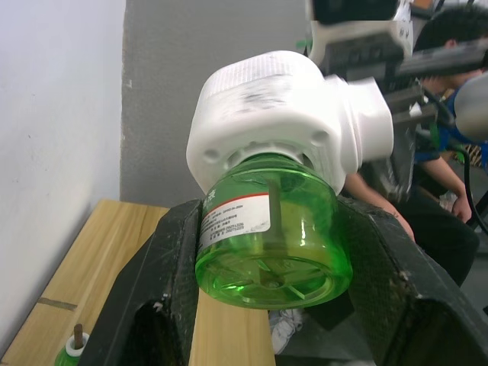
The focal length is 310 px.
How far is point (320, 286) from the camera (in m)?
0.080
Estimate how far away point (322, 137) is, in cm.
9.5
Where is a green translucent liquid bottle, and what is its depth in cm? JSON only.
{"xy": [271, 253], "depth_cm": 6.9}
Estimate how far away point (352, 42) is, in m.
0.155
